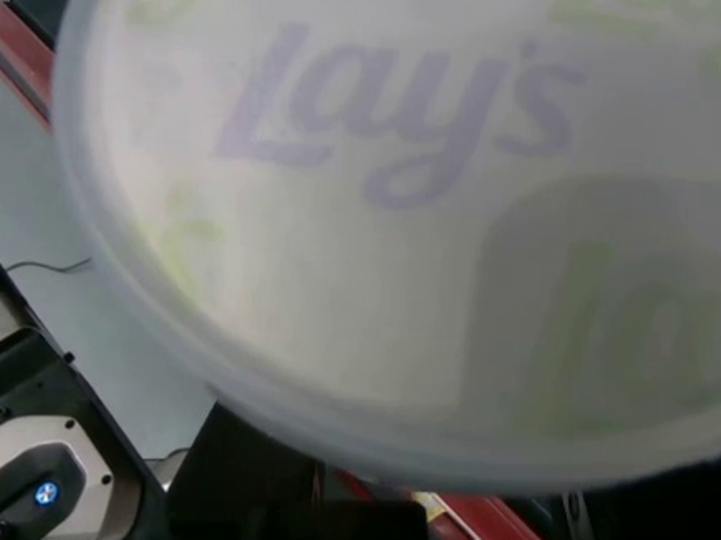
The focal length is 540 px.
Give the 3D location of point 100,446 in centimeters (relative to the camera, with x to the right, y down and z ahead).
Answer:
(-20.6, 14.0, 43.6)

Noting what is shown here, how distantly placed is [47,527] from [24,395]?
0.119 meters

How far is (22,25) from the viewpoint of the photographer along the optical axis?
0.500 m

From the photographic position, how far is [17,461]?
430 mm

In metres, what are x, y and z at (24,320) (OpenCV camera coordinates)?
(-0.299, 0.045, 0.492)

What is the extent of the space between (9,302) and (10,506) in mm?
177

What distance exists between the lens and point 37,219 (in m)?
1.512

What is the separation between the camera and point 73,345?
4.441 feet

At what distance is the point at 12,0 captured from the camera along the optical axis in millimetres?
523

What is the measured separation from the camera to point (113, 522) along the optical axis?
0.405 meters

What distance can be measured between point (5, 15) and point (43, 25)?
68 mm

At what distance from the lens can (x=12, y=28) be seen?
514 millimetres

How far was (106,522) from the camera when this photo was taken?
0.403m

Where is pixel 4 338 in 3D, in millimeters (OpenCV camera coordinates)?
(-309, 60, 479)

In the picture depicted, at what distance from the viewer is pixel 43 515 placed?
1.367 feet
